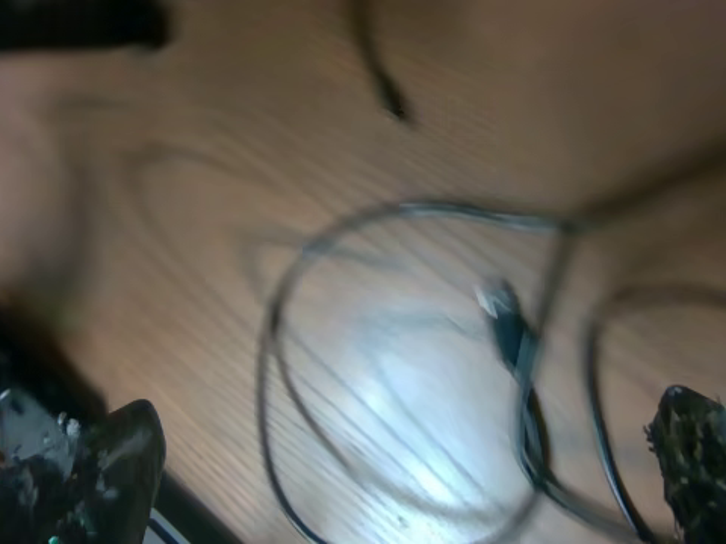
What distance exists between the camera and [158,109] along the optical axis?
0.333 m

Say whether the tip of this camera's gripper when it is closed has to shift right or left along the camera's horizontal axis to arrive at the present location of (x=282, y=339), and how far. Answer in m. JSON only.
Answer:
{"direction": "left", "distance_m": 0.053}

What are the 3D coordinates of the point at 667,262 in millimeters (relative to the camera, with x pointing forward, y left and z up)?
(209, -136, 4)

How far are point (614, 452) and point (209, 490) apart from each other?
0.240m

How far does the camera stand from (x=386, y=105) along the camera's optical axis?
266mm

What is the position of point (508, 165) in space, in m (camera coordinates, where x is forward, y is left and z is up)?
(0.239, -0.073, 0.053)

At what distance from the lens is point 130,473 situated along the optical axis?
8.7 cm

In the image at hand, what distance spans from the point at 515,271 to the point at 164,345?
231 mm

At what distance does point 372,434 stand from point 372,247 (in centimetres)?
10.2

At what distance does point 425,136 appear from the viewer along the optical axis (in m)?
0.256

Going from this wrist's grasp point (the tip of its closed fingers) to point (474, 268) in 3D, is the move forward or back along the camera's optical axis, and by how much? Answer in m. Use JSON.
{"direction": "forward", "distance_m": 0.151}

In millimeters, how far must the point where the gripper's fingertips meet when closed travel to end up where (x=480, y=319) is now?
159

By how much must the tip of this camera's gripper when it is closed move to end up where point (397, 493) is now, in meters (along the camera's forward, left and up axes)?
(0.168, -0.013, -0.084)

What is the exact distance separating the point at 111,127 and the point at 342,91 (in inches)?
7.07

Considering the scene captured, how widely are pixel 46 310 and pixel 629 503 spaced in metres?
0.401

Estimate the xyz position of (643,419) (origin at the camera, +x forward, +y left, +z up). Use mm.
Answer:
(213, -127, -67)

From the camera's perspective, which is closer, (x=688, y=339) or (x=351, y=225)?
(x=688, y=339)

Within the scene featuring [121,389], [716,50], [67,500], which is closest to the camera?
[67,500]

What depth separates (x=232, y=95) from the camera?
30.8cm

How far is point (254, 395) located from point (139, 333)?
0.099 meters

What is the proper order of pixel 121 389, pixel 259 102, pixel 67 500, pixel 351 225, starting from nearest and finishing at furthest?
pixel 67 500 < pixel 351 225 < pixel 259 102 < pixel 121 389

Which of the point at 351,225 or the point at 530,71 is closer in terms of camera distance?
the point at 530,71

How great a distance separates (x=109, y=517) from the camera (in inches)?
3.41

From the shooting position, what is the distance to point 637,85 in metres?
0.214

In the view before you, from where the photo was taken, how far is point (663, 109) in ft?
0.689

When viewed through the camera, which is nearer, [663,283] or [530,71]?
[663,283]

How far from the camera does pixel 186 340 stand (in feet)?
1.060
